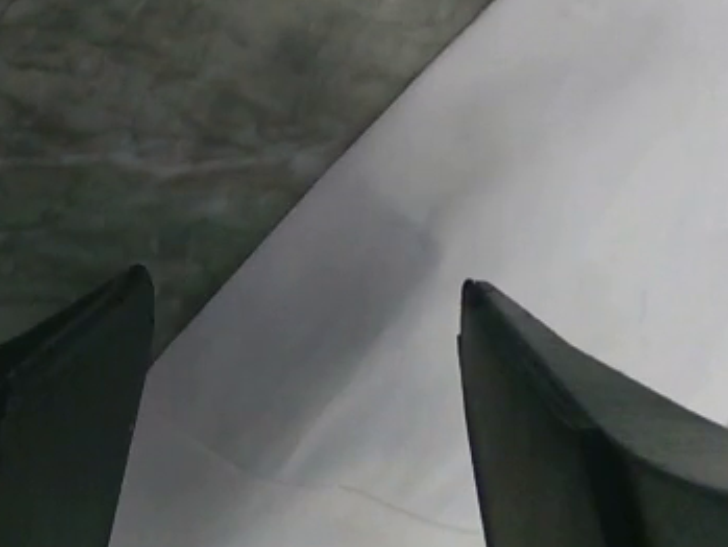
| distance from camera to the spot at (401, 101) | 16.3 cm |
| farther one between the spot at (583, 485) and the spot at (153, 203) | The spot at (153, 203) |
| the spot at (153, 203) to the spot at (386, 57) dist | 5.3 cm |
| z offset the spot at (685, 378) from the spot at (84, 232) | 9.5 cm |
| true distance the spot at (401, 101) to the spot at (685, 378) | 13.2 cm |
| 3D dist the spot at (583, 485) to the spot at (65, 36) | 10.4 cm |
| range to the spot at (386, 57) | 15.8 cm |
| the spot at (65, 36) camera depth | 13.0 cm |
